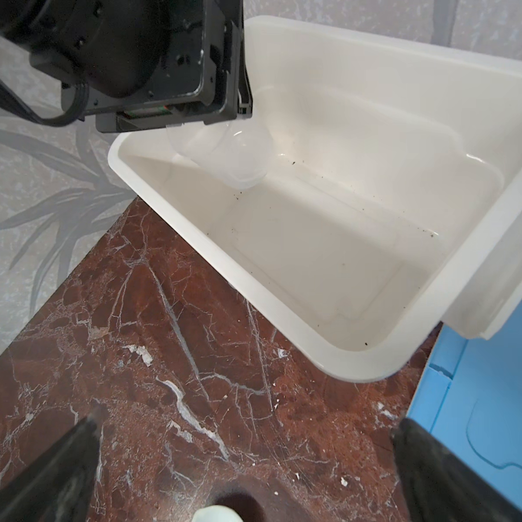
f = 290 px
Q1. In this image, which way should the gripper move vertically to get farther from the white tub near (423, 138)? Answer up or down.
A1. Down.

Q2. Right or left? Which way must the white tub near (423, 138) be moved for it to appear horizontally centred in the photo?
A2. Left.

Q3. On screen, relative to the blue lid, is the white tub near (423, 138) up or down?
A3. Up.

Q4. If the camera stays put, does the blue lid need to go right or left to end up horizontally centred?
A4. Left.

